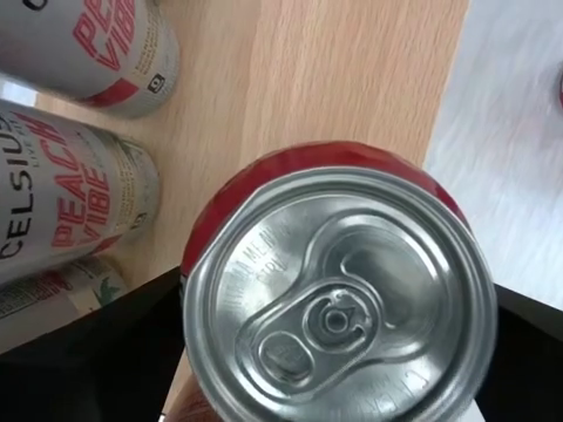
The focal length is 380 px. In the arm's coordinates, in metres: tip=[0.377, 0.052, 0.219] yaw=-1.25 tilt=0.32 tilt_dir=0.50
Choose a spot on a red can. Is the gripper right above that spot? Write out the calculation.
Red can: at (337, 287)
Where the gripper would land: (310, 280)
Offset right in the picture ≈ 0.004 m
Offset up in the picture ≈ 0.006 m
Picture right, in the arm's axes = (cos(yaw), sin(yaw)) = (cos(-1.25), sin(-1.25)) = (0.315, -0.949)
Picture up, in the arm's axes = (-sin(yaw), cos(yaw)) = (0.949, 0.315)
Move = offset right × picture right + offset up × picture up = 0.004 × (0.315, -0.949) + 0.006 × (0.949, 0.315) = (0.007, -0.002) m
New position = tip + move = (0.377, 0.052) + (0.007, -0.002) = (0.384, 0.050) m
Distance to move = √(0.007² + (-0.002)²) = 0.007 m
Lined up (within 0.02 m)? 0.007 < 0.02, so yes
